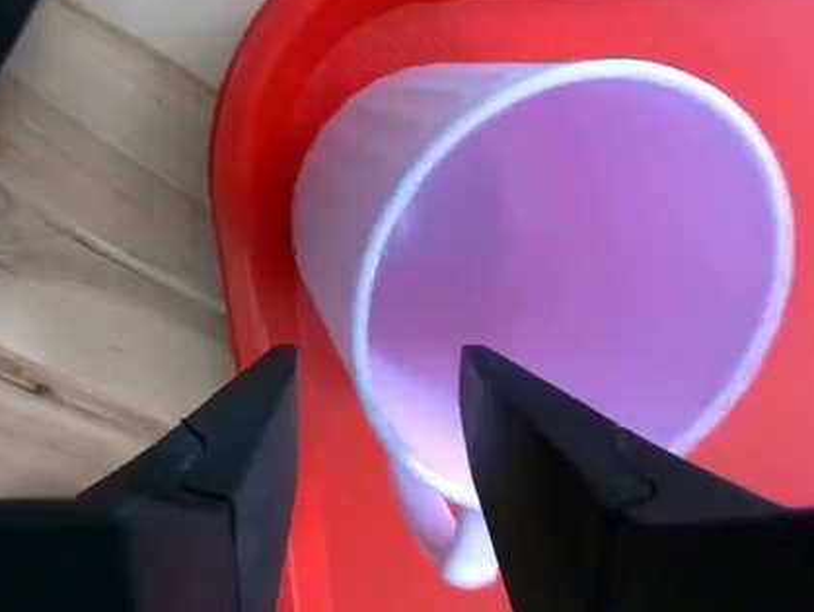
To slide the cup away from the centre of the photo, which side of it should I push, right or left?
left
In an upside-down mirrored copy of this picture, flipped only top to bottom, which half holds the cup: right or left?
right
